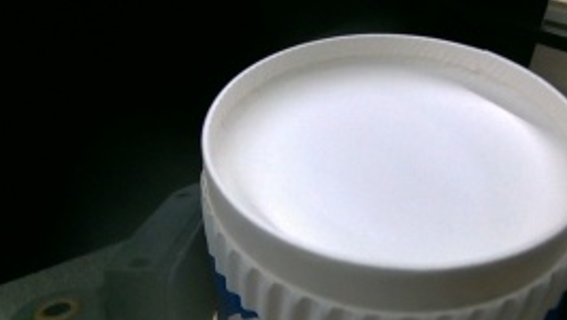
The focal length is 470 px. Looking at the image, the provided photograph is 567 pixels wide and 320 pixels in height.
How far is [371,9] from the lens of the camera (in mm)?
1441

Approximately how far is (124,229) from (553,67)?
1555mm

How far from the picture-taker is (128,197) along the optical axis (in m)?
1.449

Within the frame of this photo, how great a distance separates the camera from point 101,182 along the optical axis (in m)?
1.391

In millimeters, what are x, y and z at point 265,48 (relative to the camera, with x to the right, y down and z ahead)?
(-49, -323, 1371)

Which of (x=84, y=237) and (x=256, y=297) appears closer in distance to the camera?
(x=256, y=297)

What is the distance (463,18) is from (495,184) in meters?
1.462

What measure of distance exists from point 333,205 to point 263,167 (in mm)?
14

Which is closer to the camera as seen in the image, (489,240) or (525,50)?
(489,240)

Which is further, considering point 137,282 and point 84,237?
point 84,237

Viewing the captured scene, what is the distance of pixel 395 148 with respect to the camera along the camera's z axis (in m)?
0.075

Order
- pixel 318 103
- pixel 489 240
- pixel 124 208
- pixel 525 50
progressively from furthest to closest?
pixel 124 208 → pixel 525 50 → pixel 318 103 → pixel 489 240

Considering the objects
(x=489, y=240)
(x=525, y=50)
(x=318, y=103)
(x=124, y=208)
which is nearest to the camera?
(x=489, y=240)

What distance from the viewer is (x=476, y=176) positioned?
2.69 inches

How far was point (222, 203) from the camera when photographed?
0.215 ft

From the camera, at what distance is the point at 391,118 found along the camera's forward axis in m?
0.080

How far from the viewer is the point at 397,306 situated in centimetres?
5.6

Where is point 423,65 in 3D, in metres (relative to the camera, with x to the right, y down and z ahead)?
(0.027, -0.019, 0.089)

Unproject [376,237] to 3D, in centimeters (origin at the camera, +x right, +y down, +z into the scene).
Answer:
(1.3, 1.1, 6.1)

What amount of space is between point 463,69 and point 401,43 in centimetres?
1.3

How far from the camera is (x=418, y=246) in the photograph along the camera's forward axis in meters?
0.060

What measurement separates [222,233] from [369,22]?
4.876 feet
